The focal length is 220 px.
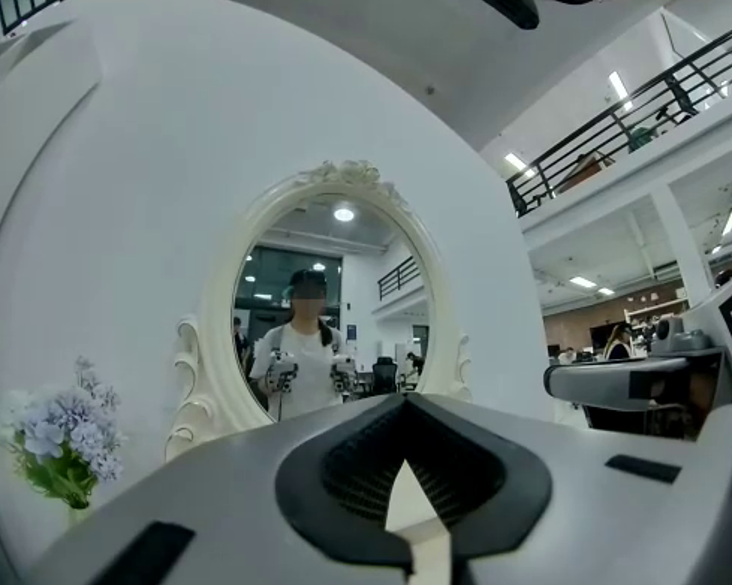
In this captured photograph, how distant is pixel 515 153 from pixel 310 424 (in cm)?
563.6

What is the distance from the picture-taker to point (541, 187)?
245.6 centimetres

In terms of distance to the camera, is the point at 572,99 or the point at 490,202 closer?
the point at 490,202

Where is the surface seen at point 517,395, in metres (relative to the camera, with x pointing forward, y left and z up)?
(0.620, -0.495, -0.358)

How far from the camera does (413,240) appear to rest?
57.8cm

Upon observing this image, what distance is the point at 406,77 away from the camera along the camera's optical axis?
2770 mm

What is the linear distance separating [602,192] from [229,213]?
10.364ft

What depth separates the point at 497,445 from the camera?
5.3cm

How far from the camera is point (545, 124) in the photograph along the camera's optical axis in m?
2.764

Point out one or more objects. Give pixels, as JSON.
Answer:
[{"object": "oval mirror", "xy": [319, 301]}]

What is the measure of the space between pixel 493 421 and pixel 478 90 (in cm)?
469.2

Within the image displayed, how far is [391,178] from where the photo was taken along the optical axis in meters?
0.627

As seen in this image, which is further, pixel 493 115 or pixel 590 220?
pixel 493 115

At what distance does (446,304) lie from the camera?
0.549 m

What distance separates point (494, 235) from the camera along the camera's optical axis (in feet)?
2.655

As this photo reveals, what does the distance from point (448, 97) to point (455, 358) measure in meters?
4.506

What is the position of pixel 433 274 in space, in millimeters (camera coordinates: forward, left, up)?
(567, -175, 46)

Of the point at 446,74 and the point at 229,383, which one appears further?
the point at 446,74
